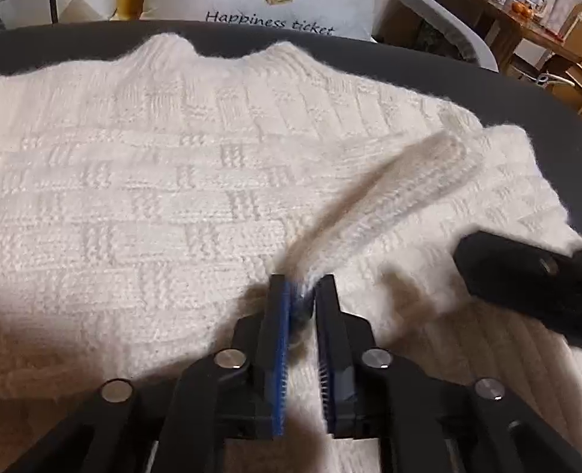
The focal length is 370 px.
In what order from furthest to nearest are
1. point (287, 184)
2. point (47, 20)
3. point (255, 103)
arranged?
1. point (47, 20)
2. point (255, 103)
3. point (287, 184)

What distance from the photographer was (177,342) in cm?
12.4

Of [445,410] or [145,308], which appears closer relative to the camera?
[445,410]

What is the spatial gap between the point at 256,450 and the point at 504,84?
52.7cm

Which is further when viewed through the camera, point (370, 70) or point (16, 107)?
point (370, 70)

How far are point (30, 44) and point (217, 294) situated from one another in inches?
10.43

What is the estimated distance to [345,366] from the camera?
0.082 m

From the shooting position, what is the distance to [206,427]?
6.2cm

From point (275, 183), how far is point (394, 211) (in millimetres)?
60

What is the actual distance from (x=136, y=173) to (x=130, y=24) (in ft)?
0.625

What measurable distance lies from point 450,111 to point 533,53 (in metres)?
1.658

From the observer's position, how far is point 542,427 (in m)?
0.054

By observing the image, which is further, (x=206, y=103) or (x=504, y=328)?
(x=206, y=103)

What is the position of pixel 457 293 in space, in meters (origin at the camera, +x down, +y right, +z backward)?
(0.029, 0.079, -0.161)

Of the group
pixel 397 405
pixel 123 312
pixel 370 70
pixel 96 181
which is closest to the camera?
pixel 397 405

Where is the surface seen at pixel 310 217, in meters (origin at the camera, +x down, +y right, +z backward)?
(-0.009, 0.009, -0.172)

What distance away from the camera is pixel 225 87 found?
0.685 ft

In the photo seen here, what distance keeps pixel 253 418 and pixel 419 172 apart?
0.134m

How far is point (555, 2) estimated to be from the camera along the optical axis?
988 millimetres

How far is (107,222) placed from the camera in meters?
0.142

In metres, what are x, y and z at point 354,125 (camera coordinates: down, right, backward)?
(-0.071, 0.041, -0.228)

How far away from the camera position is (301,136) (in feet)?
0.683

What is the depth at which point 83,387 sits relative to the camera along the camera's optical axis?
103 millimetres
